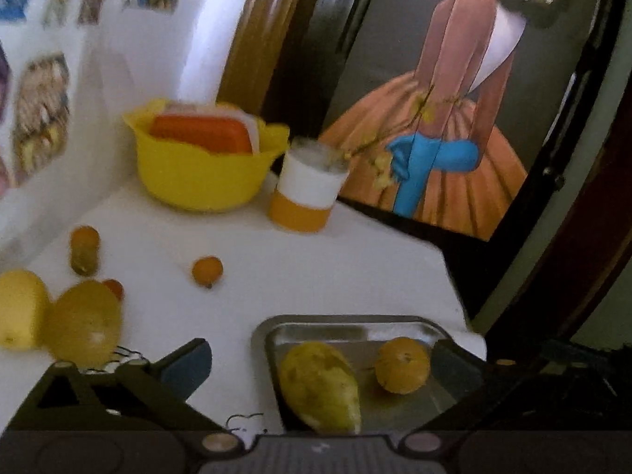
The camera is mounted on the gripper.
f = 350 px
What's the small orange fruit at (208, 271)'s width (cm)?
Around 3.1 cm
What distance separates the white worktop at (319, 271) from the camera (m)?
Around 0.396 m
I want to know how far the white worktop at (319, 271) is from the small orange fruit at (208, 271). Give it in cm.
Around 13.6 cm
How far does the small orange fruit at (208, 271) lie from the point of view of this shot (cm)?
Around 30.3 cm
